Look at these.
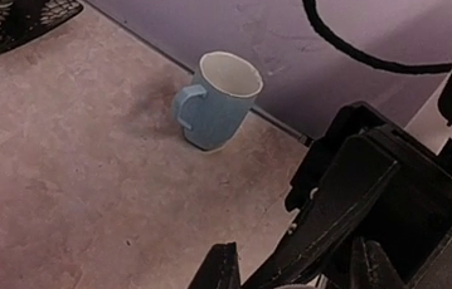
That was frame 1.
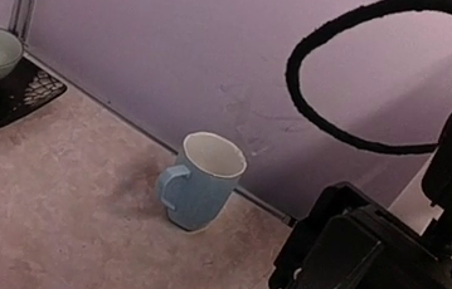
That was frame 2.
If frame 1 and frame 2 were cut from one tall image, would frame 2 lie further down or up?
Up
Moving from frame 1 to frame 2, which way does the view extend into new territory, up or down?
Up
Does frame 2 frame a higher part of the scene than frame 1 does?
Yes
